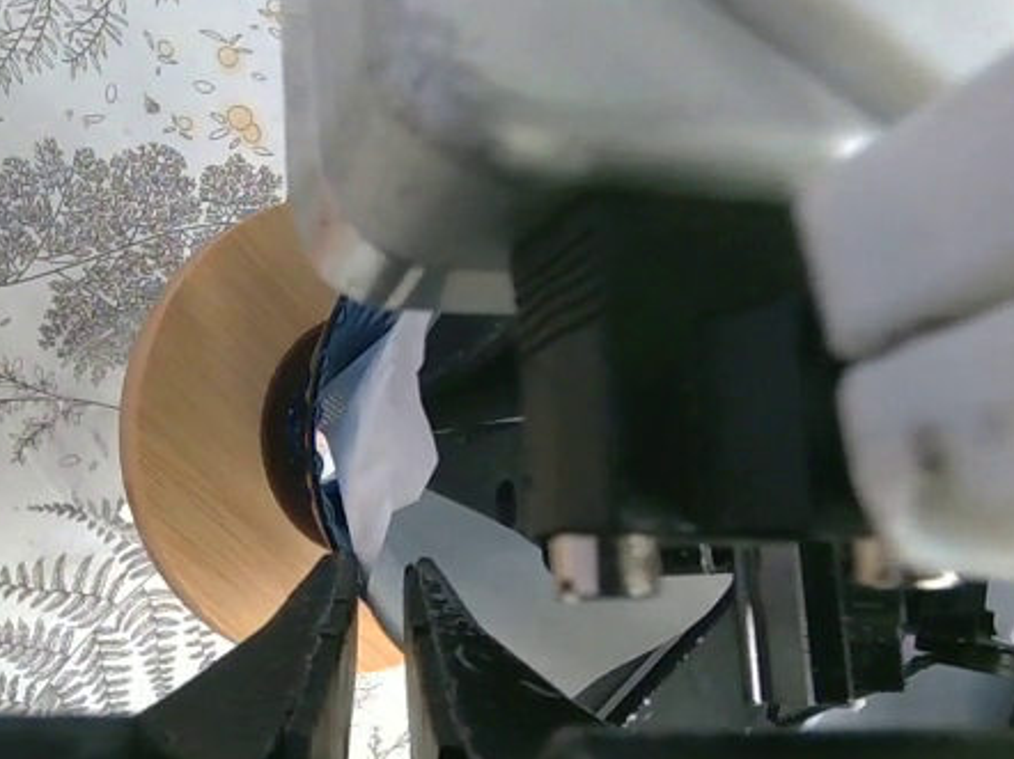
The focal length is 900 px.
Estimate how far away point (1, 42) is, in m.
0.309
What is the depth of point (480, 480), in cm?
16.4
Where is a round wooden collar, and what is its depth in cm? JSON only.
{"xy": [244, 301], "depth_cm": 20.6}
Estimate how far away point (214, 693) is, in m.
0.087
